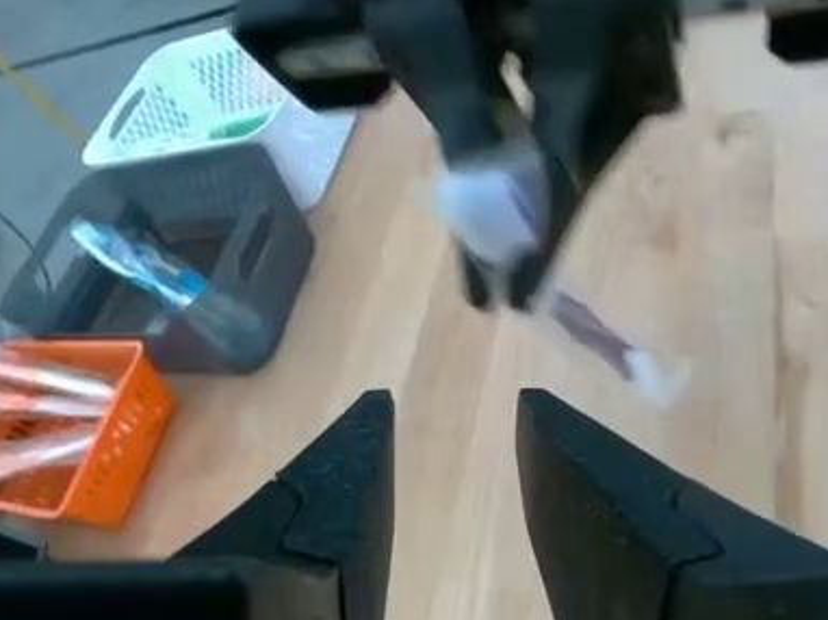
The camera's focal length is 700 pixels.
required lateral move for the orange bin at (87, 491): Left.
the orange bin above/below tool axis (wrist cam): Down by 18.8 cm.
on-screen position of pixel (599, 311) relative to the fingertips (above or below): Above.
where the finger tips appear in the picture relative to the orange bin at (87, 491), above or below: Above.
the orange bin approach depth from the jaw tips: 23.9 cm.
